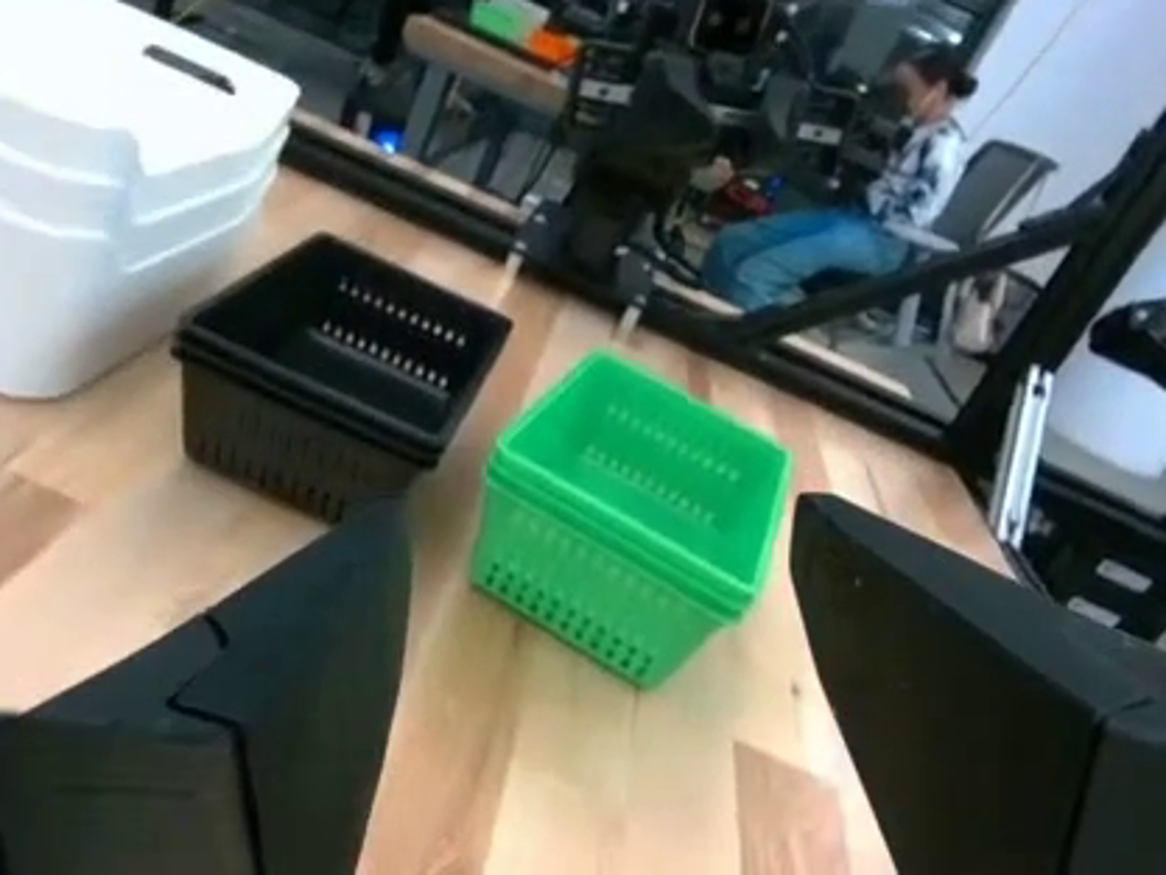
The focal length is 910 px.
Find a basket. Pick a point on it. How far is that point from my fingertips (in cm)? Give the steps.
Where the fingertips would meet: at (601, 540), depth: about 11.0 cm
Basket: at (636, 485), depth: about 48.8 cm
Ahead = object depth - fingertip depth = 48.8 - 11.0 = 37.8 cm
Right of the fingertips: about 5.4 cm
Down from the fingertips: about 3.6 cm
Distance = sqrt(ahead^2 + right^2 + down^2) = sqrt(37.8^2 + 5.4^2 + 3.6^2) = 38.4 cm
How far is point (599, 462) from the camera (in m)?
0.491
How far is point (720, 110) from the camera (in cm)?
57.0
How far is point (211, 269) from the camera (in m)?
0.474
